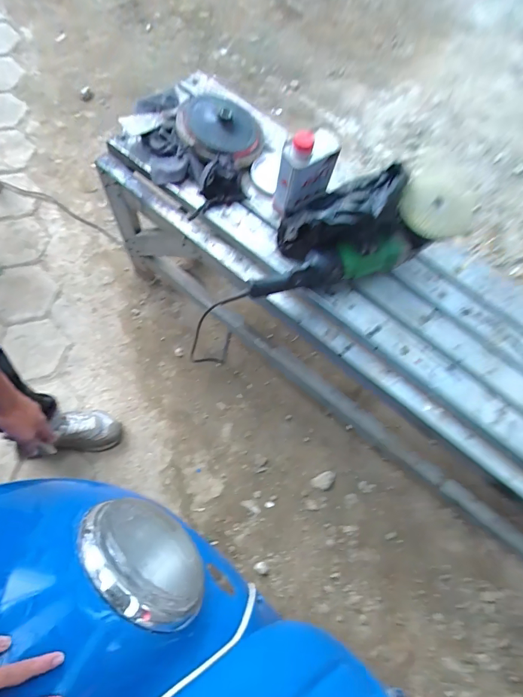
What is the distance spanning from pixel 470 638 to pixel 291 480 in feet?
2.12

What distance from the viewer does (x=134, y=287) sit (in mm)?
1362

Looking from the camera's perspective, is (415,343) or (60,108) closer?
(415,343)

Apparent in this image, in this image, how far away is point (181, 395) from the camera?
1259mm

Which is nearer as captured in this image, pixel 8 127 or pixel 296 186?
pixel 296 186

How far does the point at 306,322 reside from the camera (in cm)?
83.9

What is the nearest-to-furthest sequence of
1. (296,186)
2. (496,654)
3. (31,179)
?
(296,186) → (496,654) → (31,179)

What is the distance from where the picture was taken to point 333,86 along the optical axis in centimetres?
164.9

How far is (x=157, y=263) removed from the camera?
1195 mm

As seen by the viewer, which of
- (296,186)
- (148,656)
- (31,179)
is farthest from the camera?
(31,179)

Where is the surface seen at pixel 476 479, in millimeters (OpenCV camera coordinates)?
(634, 387, 1166)

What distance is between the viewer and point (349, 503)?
1.20 m

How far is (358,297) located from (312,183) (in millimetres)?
248

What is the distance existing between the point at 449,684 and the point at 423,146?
70.34 inches

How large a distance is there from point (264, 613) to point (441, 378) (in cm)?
60.7

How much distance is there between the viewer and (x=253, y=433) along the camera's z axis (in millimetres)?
1236

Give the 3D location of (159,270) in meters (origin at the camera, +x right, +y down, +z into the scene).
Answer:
(-0.318, -0.244, 1.234)

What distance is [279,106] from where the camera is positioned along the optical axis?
5.423ft

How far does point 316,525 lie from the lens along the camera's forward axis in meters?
1.18

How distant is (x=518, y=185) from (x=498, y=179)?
7.6 cm

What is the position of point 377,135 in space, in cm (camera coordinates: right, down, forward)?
(46.8, -85.6, 159.1)

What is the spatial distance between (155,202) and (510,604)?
145.3cm

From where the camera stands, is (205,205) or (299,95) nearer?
(205,205)
